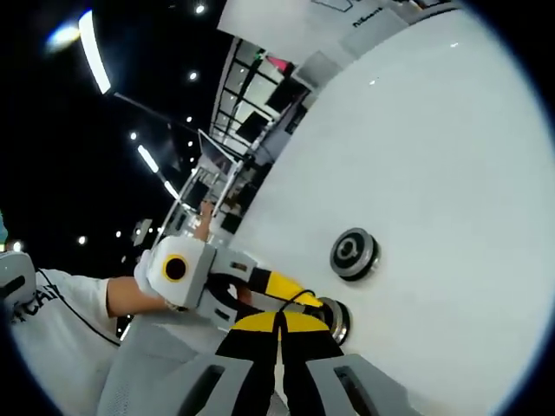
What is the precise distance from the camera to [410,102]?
167 mm

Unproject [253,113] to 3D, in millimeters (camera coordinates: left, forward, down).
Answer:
(400, 2458, -1649)

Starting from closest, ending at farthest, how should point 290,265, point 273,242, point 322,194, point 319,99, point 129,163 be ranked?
point 290,265, point 322,194, point 273,242, point 319,99, point 129,163

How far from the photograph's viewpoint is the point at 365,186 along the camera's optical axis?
0.619 feet

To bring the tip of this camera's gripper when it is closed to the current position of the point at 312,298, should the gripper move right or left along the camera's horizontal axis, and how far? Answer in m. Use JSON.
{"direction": "right", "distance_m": 0.021}

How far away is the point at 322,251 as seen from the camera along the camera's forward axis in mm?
199

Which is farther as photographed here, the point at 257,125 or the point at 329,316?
the point at 257,125

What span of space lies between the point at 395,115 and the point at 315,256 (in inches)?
8.91

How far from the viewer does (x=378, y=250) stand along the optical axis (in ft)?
0.437

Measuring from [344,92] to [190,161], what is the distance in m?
5.432

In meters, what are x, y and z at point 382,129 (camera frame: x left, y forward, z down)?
(-0.144, 0.203, -0.128)

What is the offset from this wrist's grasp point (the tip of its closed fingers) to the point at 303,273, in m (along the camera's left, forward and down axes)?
(-0.023, 0.082, -0.001)

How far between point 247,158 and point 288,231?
62.8 cm

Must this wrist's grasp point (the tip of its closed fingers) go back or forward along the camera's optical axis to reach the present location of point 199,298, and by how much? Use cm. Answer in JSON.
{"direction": "forward", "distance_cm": 4.4}

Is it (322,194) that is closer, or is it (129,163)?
(322,194)

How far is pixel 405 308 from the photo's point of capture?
0.090m

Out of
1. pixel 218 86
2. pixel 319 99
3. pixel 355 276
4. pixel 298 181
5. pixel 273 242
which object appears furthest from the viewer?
pixel 218 86

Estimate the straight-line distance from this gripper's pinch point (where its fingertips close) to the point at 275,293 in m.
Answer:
0.018

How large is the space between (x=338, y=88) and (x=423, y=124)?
0.564 m

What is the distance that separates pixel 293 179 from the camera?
0.406 m

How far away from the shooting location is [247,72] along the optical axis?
2.660 meters

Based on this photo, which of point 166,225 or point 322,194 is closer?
point 322,194

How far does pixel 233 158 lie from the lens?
0.708 metres

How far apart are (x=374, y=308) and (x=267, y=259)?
0.216 m

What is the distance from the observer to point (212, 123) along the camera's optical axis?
4.119 metres

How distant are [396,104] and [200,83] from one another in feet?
12.828

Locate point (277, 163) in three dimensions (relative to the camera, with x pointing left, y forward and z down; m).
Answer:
(0.010, 0.669, -0.218)
